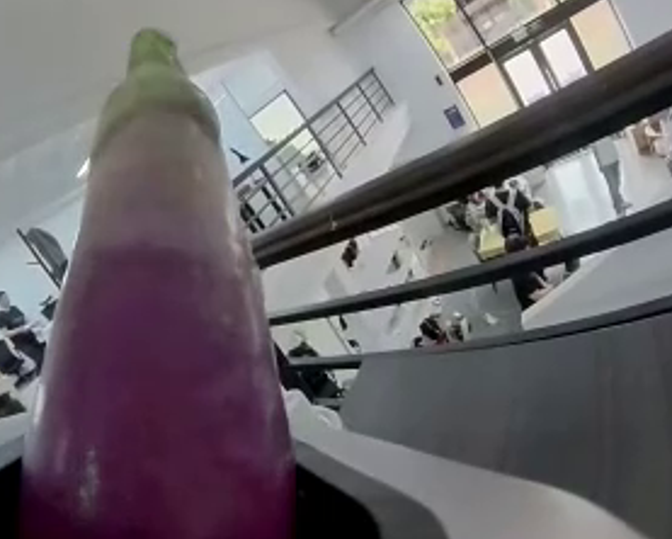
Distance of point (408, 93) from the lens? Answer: About 269.7 in.
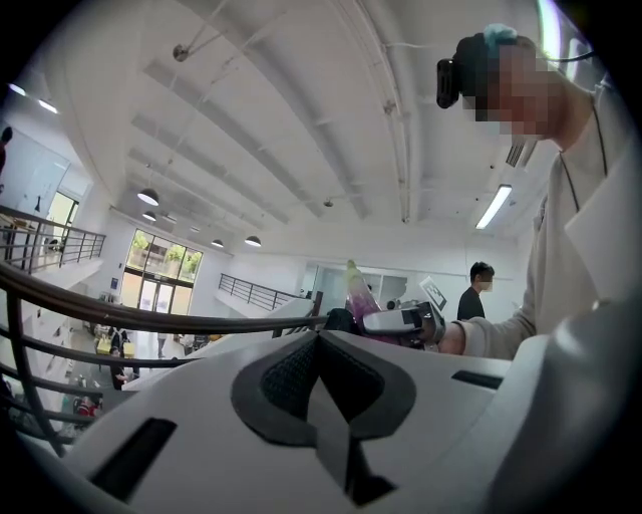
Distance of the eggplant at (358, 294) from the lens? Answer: About 8.5 in.
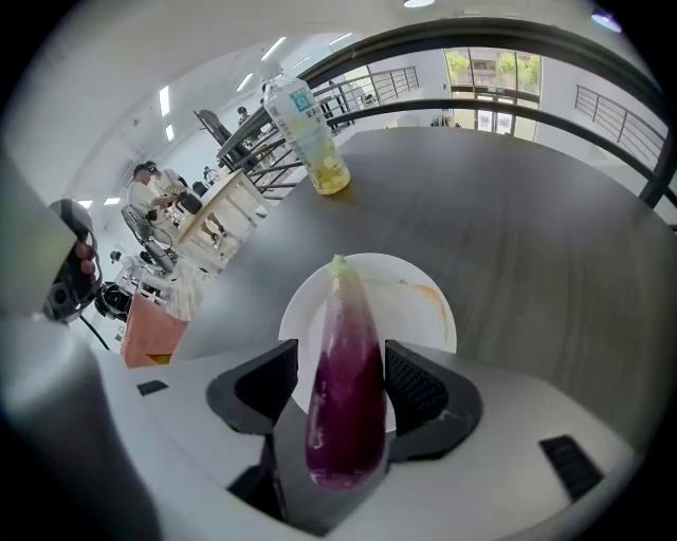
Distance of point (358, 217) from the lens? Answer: About 8.3 in.
